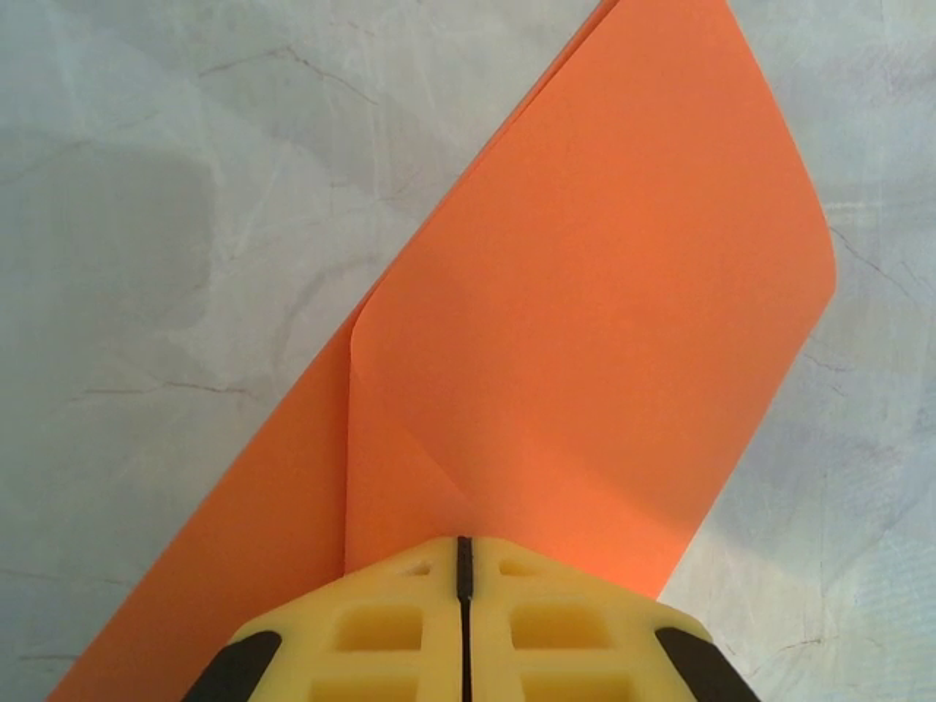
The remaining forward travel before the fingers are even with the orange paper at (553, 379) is 1.8 centimeters.
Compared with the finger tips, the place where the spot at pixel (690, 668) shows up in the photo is lower.
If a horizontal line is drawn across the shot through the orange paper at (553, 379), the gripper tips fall below it.
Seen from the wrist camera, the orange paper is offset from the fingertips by 1.5 centimeters right.
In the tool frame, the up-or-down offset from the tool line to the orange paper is 2.5 centimeters up.
